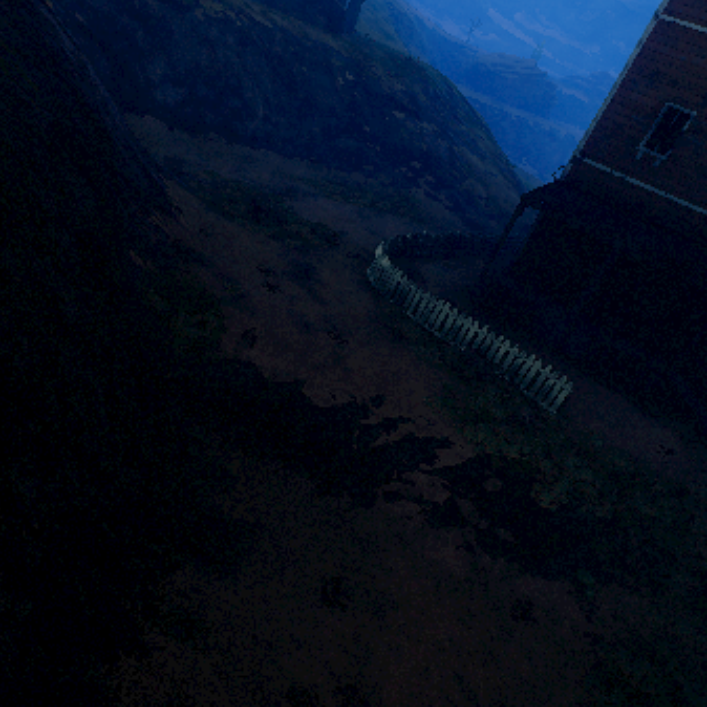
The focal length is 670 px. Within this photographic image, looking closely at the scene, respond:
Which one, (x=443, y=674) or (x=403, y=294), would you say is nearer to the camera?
(x=443, y=674)

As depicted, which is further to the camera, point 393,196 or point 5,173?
point 393,196

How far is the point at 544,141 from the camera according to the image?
85.2 meters

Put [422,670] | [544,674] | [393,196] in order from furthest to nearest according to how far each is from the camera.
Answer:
[393,196] → [544,674] → [422,670]

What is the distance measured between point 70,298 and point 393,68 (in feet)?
119

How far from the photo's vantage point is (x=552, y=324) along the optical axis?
888 inches

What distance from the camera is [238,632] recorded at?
1038cm

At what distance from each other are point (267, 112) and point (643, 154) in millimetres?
18243

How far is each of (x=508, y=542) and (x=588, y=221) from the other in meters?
10.6

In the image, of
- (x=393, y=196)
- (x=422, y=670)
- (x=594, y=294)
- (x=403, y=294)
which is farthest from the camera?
(x=393, y=196)

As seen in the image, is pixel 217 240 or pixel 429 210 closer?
pixel 217 240

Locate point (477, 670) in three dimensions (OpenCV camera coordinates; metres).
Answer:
(2.15, 5.69, 12.01)

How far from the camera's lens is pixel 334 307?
63.1 ft

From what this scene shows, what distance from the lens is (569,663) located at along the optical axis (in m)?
13.3

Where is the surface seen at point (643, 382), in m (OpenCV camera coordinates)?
(8.22, 1.03, 21.47)

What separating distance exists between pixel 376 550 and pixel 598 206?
14082mm

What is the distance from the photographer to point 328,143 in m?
36.4

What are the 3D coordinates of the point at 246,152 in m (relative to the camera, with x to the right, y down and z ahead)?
(-5.13, -9.13, 31.68)

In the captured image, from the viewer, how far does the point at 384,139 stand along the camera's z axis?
38346 millimetres

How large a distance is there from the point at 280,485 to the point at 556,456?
6877mm

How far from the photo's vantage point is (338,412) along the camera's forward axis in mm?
15483

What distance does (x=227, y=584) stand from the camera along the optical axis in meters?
11.2

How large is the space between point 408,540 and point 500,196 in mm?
32368
